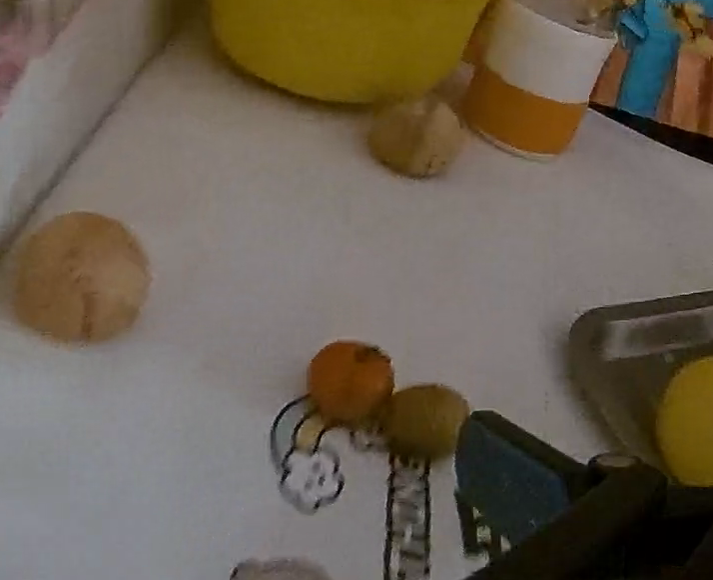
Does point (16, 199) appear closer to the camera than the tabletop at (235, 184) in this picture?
Yep.
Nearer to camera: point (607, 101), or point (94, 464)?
Point (94, 464).
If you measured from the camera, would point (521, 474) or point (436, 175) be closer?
Point (521, 474).
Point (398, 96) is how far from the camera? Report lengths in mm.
Approx. 438 mm.
